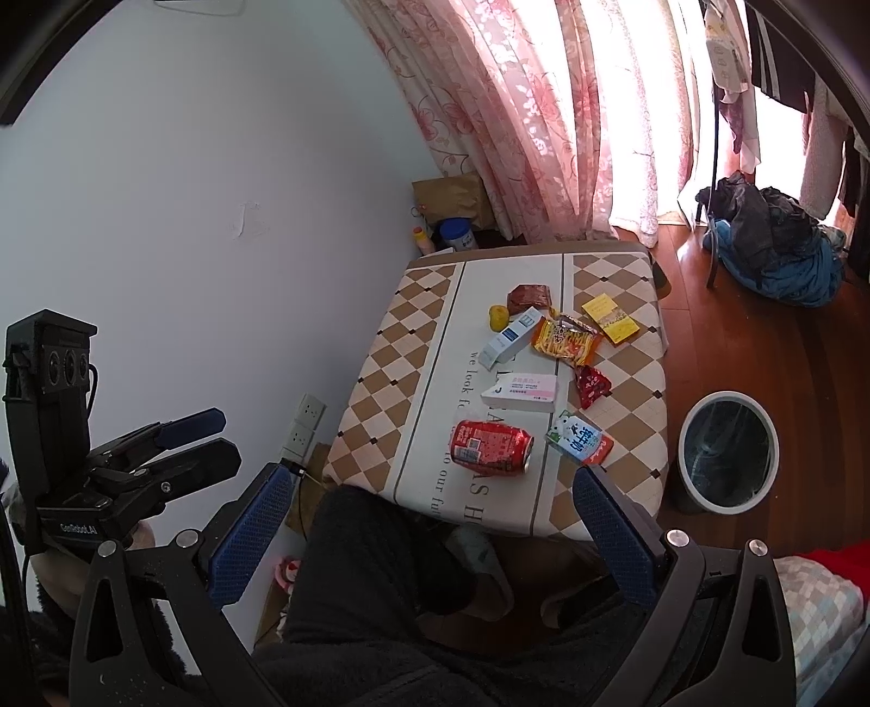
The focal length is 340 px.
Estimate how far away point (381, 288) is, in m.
1.22
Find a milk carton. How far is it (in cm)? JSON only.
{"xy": [579, 443], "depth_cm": 40.9}
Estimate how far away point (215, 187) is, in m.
0.62
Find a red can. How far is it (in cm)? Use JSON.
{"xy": [492, 447], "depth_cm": 43.8}
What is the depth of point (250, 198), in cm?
71.6
